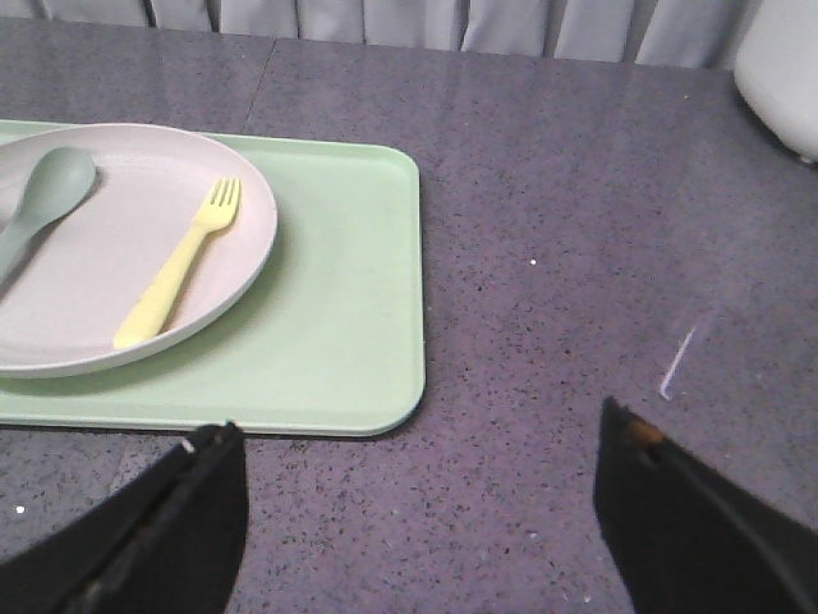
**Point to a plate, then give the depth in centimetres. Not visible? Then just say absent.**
<102, 274>, 38.7 cm

